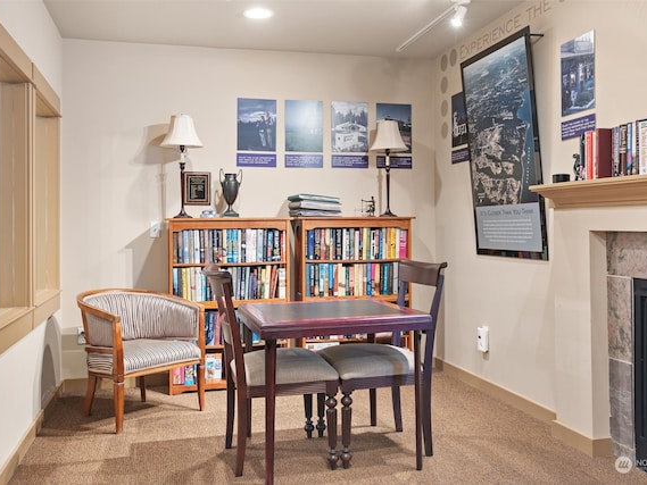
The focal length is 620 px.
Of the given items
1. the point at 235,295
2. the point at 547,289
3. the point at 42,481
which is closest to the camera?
the point at 42,481

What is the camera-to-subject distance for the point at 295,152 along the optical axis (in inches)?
200

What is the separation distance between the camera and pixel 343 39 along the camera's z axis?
473cm

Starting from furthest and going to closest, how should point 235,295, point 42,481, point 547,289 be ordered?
point 235,295, point 547,289, point 42,481

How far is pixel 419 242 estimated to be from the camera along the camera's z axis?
529 centimetres

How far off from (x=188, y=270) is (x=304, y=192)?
3.81ft

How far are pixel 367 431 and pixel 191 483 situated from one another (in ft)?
3.66

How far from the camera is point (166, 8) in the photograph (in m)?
4.09

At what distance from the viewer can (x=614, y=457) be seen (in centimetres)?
316

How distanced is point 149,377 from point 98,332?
1.06m

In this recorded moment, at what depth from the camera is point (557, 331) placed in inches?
136

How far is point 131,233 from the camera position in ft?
15.8

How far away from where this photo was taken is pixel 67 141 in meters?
4.71

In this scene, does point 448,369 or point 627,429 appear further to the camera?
point 448,369

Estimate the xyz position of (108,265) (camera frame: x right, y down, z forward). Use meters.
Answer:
(-1.64, 0.17, 4.78)

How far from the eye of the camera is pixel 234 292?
4701 mm

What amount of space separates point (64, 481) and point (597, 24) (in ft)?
11.7

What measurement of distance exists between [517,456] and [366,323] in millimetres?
1134

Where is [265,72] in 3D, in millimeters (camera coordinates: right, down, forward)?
(-467, -1374, 5033)

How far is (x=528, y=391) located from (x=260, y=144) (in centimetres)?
272

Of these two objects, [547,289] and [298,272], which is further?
[298,272]

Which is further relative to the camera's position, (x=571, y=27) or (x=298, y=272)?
(x=298, y=272)

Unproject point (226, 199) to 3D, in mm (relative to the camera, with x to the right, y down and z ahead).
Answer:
(-734, -328, 4753)
